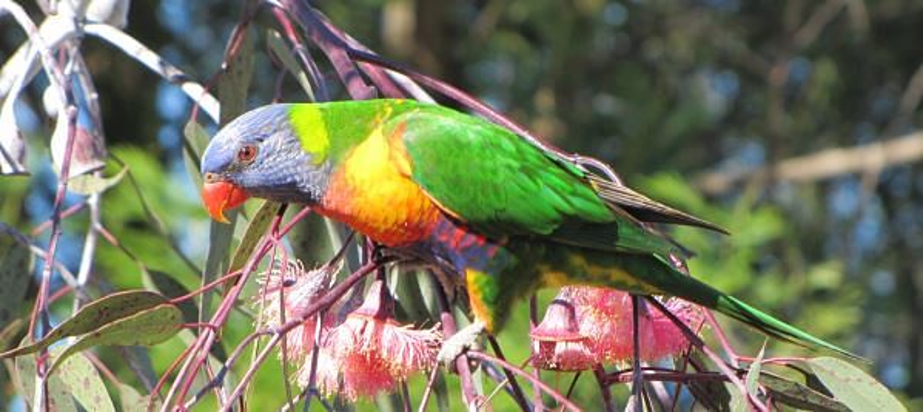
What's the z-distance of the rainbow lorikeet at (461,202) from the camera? 82.2 centimetres
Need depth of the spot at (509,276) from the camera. 82.3 centimetres
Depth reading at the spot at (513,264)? 83.0 centimetres
